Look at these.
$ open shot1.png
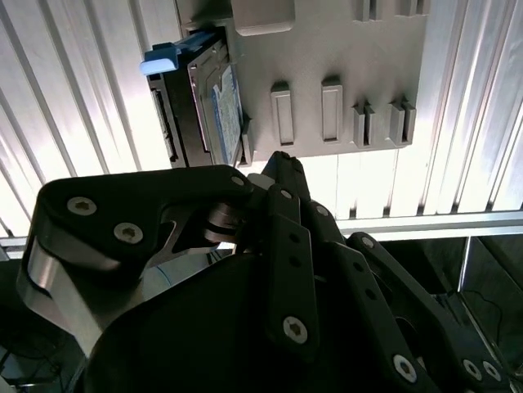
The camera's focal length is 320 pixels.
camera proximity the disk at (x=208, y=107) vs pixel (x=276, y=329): Pixel (x=276, y=329)
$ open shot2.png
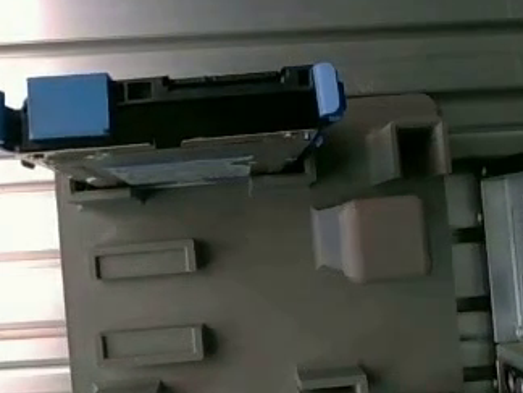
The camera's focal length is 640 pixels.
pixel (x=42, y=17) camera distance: 36.4 cm
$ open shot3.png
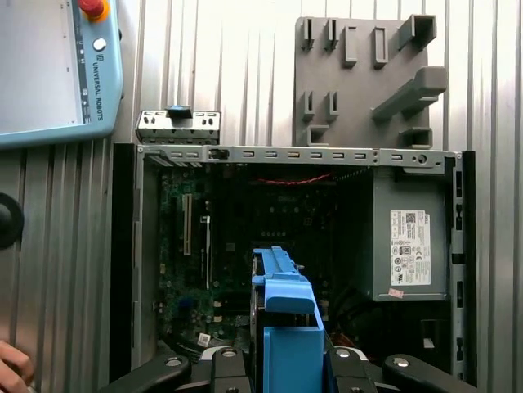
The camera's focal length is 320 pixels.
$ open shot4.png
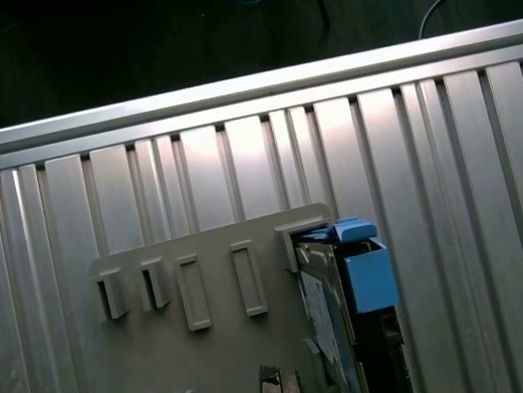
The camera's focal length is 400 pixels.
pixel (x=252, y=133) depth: 34.8 cm
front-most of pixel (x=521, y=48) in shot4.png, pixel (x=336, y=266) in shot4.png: Pixel (x=336, y=266) in shot4.png
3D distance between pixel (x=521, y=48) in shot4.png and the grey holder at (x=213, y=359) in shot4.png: 38.4 cm
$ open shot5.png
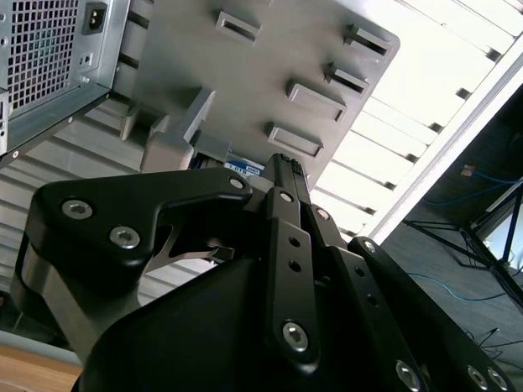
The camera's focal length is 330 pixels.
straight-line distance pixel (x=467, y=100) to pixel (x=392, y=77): 8.1 cm
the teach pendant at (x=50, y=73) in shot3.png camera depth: 44.1 cm
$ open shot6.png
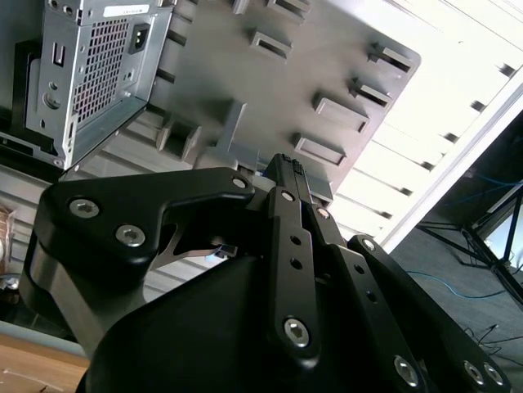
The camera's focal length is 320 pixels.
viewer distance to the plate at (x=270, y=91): 33.3 cm
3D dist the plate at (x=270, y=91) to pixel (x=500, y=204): 124.9 cm
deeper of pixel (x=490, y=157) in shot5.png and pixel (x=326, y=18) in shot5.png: Pixel (x=490, y=157) in shot5.png
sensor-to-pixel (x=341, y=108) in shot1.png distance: 30.5 cm
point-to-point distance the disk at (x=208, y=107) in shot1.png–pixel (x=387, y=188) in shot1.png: 25.5 cm
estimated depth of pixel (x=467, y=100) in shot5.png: 33.2 cm
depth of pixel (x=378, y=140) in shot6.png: 36.4 cm
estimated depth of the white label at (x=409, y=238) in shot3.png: 33.3 cm
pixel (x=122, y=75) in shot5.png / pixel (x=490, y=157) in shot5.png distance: 135.9 cm
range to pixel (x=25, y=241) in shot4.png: 33.0 cm
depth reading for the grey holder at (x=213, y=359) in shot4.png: 32.0 cm
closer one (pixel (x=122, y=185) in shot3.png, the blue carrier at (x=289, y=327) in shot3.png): The blue carrier at (x=289, y=327) in shot3.png
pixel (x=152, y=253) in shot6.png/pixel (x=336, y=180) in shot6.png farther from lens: Pixel (x=336, y=180) in shot6.png
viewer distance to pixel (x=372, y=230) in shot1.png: 39.8 cm
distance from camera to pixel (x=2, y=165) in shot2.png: 35.9 cm
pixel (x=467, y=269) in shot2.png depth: 36.8 cm
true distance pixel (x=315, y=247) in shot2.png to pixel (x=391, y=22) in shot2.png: 13.8 cm
